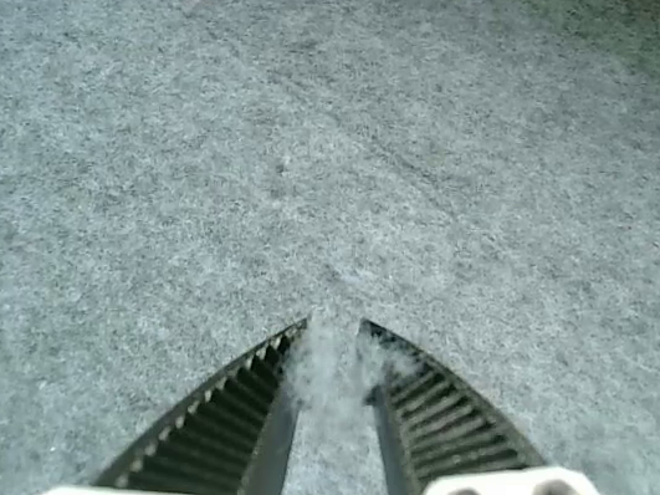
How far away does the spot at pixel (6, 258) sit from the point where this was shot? approx. 20.0 centimeters
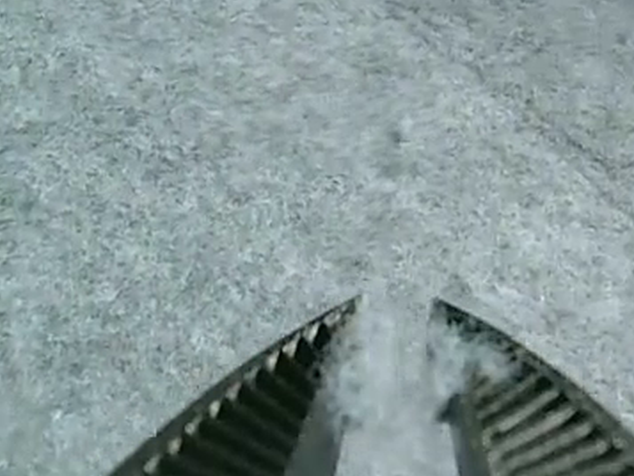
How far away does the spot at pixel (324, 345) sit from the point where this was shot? approx. 12.6 centimeters
